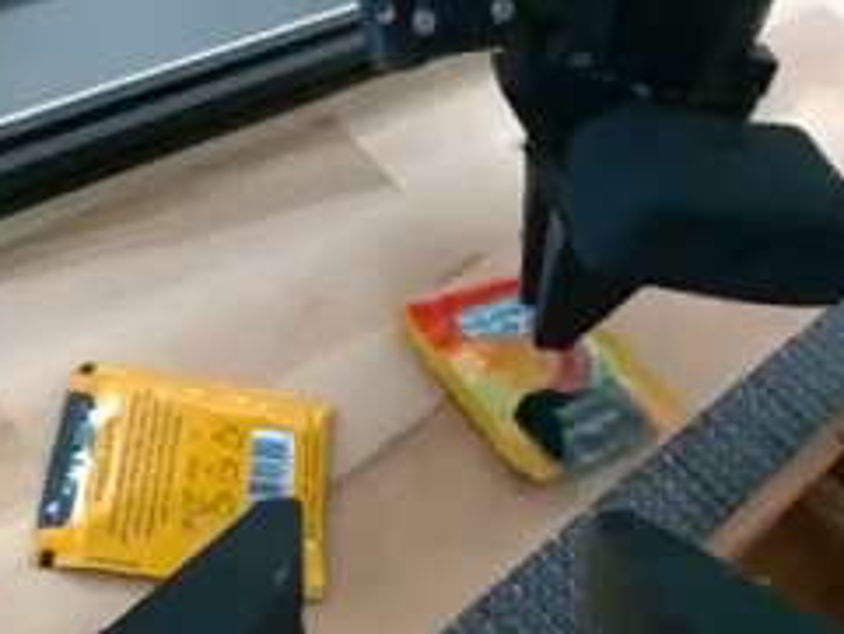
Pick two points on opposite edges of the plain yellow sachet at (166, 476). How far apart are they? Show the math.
Real span ≈ 7.6 cm
Edge pixels: (50, 462), (328, 496)
Apparent span = sqrt((328 - 50)^2 + (496 - 462)^2) = 280 px
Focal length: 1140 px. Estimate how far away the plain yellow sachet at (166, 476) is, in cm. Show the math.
Distance = focal length * real span / apparent span = 1140 * 7.6 / 280 = 30.9 cm
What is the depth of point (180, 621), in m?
0.079
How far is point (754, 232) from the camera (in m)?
0.238
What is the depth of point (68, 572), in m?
0.290
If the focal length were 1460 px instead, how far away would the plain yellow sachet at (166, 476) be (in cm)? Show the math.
Distance = focal length * real span / apparent span = 1460 * 7.6 / 280 = 39.6 cm
